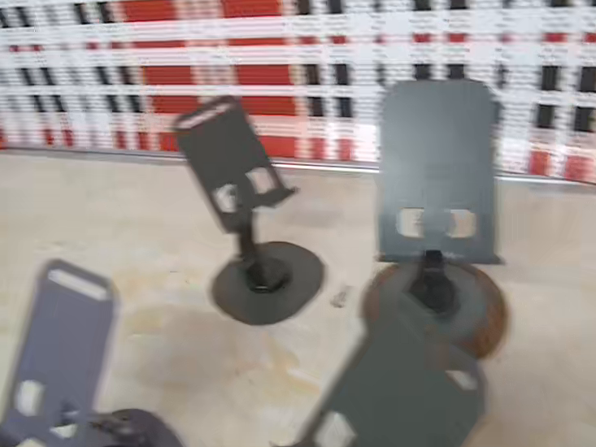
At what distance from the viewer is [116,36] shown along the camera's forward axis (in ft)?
1.944

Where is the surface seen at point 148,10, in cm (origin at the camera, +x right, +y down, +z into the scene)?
(-15.5, -20.9, 56.0)

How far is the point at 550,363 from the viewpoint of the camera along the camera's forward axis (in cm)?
32.0

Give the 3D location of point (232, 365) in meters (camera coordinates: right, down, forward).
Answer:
(-0.041, 0.084, 0.352)

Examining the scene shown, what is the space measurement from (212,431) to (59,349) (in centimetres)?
10.3

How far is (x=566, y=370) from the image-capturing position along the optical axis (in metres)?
0.314

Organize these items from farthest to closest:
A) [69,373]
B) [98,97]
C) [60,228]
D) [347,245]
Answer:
[98,97]
[60,228]
[347,245]
[69,373]

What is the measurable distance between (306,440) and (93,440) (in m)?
0.156

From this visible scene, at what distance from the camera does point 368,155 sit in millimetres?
571

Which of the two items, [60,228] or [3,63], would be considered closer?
[60,228]

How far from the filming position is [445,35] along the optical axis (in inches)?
18.84

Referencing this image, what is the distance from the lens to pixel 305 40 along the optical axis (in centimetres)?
52.7

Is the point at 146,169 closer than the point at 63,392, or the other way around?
the point at 63,392

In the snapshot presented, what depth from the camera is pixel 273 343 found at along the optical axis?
36.2 cm

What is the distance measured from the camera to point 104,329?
0.244m

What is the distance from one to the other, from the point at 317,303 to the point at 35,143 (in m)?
0.522

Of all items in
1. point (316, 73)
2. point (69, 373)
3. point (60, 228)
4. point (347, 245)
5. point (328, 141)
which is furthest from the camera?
point (328, 141)

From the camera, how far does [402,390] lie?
0.203 m

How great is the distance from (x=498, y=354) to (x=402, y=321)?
0.480ft

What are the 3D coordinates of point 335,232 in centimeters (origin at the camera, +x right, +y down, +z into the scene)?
(3.1, 0.6, 44.5)

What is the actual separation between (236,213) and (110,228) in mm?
181

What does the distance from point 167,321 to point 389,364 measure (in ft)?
0.732

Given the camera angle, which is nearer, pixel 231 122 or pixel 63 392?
pixel 63 392
